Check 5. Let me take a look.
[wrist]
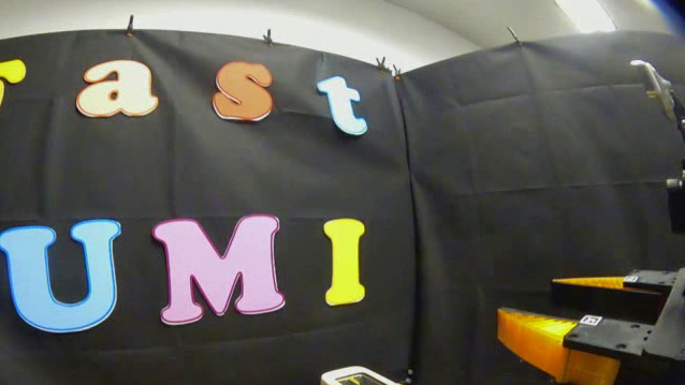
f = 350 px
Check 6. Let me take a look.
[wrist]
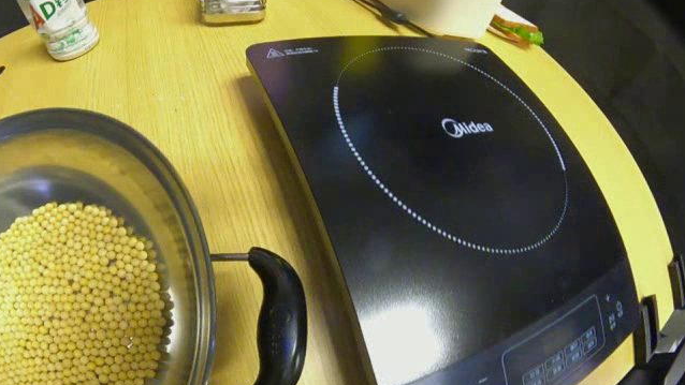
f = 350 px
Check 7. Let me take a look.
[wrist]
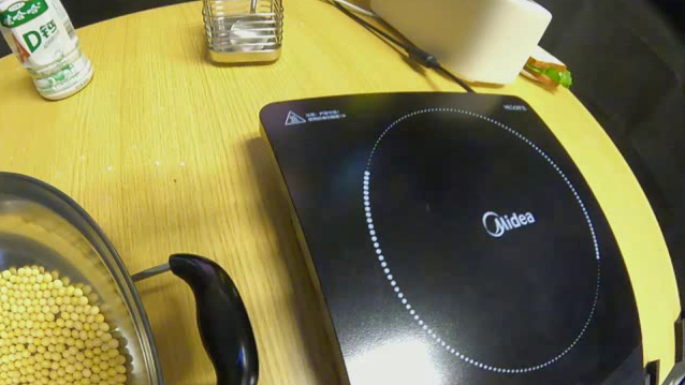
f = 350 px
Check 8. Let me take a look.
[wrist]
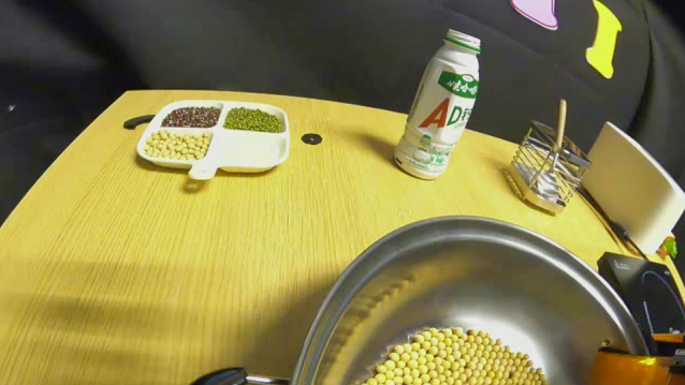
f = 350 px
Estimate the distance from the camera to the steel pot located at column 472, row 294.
23.4 cm

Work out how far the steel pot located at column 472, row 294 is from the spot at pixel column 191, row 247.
21.2 cm

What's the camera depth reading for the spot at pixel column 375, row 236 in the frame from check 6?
18.2 cm

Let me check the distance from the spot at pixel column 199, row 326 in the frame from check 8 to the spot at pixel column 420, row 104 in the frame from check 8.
32.8 cm

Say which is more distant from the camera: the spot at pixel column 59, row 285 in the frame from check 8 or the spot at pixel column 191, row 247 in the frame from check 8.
the spot at pixel column 191, row 247 in the frame from check 8

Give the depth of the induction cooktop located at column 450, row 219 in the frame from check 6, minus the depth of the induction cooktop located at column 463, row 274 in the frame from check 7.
2.7 cm

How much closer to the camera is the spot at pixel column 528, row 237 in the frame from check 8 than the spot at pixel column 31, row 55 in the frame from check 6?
6.0 cm

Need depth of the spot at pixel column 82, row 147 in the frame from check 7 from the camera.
23.0 cm

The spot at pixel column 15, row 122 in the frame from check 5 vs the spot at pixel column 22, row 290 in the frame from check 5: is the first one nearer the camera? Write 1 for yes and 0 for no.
0

